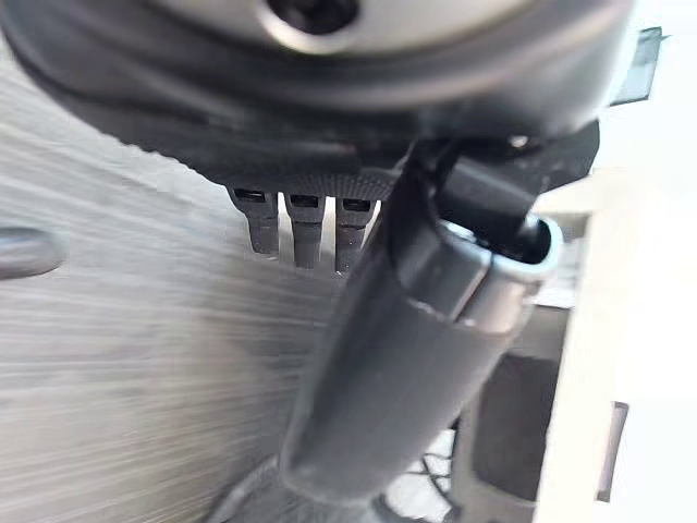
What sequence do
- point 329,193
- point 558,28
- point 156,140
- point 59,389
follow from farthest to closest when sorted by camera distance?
1. point 59,389
2. point 329,193
3. point 156,140
4. point 558,28

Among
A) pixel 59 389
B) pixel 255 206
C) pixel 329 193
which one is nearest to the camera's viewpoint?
pixel 329 193

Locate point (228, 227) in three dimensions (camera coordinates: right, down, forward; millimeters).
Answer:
(-326, -113, 800)

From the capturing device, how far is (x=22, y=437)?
531mm

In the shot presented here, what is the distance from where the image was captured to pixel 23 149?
503 millimetres

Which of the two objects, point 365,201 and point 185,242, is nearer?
point 365,201

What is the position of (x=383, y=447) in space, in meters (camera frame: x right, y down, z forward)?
(0.004, 0.039, 0.075)

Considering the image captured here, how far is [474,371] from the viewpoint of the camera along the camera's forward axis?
65 millimetres

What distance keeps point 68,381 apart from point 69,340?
0.073 meters

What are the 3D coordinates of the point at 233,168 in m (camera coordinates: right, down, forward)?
(-0.029, -0.023, 0.073)

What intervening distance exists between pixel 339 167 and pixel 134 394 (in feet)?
2.613

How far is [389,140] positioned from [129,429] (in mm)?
839

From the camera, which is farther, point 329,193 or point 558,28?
point 329,193

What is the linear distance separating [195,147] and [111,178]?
2.287ft

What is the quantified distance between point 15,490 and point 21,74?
657 millimetres

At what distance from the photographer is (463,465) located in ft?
1.802

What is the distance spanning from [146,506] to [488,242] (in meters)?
0.943

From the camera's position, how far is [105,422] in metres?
0.629

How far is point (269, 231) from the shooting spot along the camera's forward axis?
0.484 feet

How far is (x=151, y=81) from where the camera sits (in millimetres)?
46

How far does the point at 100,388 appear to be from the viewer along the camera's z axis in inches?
24.30

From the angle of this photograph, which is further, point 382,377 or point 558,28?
point 382,377

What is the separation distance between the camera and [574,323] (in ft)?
1.423
